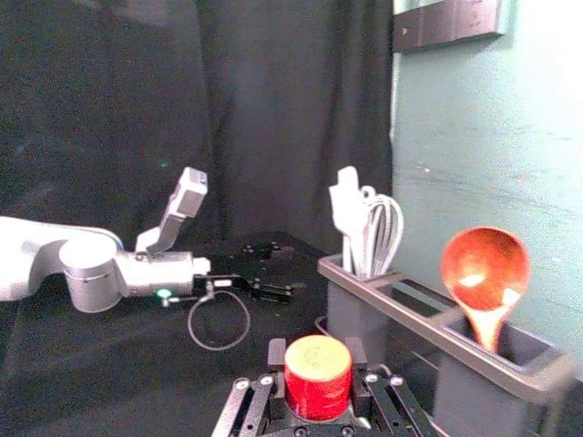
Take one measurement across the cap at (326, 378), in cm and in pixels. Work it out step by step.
Physical span: about 2.8 cm
Edges: (284, 378), (352, 378)
Span in pixels = 352 - 284 = 68 px
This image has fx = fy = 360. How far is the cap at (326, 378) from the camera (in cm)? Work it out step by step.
Distance = focal length * physical span / span in pixels = 360 * 2.8 / 68 = 14.8 cm
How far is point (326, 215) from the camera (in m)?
1.034
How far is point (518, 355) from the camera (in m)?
0.271
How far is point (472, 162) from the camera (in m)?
0.818
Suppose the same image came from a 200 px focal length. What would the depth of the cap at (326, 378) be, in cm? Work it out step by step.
Distance = focal length * physical span / span in pixels = 200 * 2.8 / 68 = 8.2 cm
